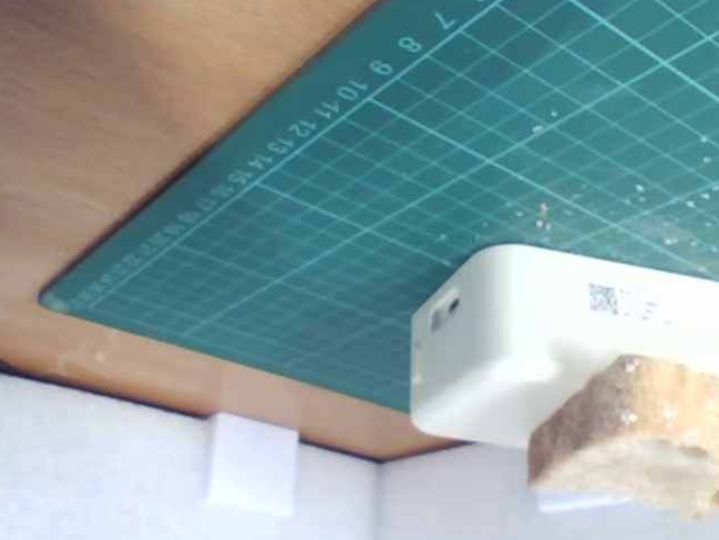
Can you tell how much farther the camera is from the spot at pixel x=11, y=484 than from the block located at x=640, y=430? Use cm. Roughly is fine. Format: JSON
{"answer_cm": 22}
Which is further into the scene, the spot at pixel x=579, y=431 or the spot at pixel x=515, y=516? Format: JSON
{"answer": "spot at pixel x=515, y=516"}
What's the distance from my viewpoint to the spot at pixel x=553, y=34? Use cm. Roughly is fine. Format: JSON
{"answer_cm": 27}
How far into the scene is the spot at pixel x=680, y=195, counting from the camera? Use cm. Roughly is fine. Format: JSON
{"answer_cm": 35}
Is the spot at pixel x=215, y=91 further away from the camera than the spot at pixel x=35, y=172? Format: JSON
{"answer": false}
